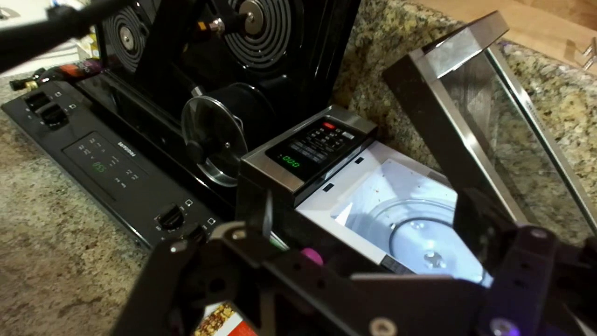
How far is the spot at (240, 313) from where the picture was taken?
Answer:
4.5 inches.
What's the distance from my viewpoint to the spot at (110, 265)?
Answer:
27.6 inches.
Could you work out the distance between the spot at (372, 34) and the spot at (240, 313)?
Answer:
22.6 inches.
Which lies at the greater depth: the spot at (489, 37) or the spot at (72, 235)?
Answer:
The spot at (72, 235).
